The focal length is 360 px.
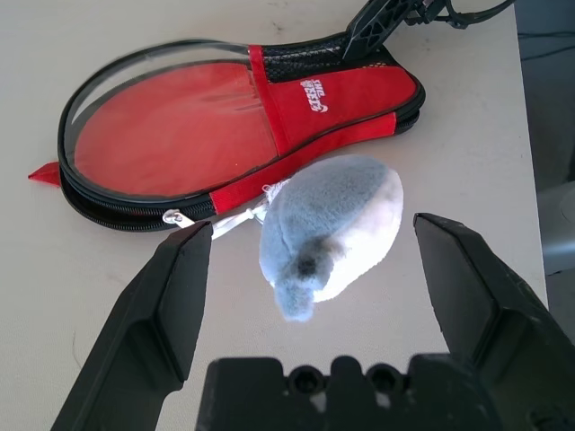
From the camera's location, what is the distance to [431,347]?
0.698 ft

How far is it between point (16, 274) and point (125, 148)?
0.388ft

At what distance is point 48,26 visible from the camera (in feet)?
1.282

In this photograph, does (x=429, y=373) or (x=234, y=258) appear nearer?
(x=429, y=373)

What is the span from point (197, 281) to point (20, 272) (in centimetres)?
20.9

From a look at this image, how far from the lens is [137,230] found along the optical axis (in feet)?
0.837

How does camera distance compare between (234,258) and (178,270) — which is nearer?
(178,270)

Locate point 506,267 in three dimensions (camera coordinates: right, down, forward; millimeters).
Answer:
(53, 12, 86)

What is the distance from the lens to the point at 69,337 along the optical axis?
0.730ft

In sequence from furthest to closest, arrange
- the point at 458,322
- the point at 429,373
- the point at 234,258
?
1. the point at 234,258
2. the point at 458,322
3. the point at 429,373

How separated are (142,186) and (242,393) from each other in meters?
0.234

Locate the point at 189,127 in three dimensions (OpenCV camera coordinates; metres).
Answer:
(-0.082, -0.074, 0.294)

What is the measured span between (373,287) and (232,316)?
0.307ft

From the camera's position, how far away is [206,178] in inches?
10.40

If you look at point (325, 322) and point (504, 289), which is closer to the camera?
point (504, 289)

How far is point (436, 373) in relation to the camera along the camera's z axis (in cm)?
6.4

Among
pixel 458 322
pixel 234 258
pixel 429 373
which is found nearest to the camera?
pixel 429 373

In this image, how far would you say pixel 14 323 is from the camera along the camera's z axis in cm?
22.6

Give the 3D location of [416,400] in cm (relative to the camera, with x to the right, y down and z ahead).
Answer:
(2.2, 3.1, 6.0)

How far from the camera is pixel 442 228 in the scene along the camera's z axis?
10.4 cm

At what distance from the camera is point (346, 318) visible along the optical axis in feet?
0.735

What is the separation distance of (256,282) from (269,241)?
6.8 centimetres

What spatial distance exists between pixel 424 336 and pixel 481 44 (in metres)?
0.307
